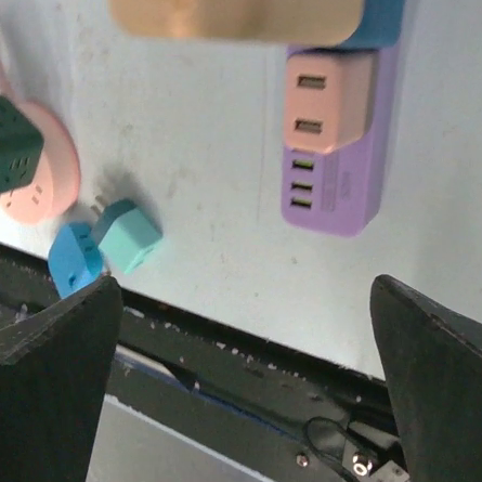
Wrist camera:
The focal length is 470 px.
Q1. A puck slides from the long purple plastic power strip horizontally toward the left border of the image. Will it go over the image's central vertical line?
A1. yes

Q2. Relative to the long purple plastic power strip, is the camera's pointing error a leftward one?
A2. yes

Q3. If a grayscale depth render shows close things white and distant things black, which would be blacker, the long purple plastic power strip or the beige cube adapter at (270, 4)?
A3. the long purple plastic power strip

Q4. Rotate this image 180 degrees: would the beige cube adapter then appear lower than the long purple plastic power strip?
A4. yes

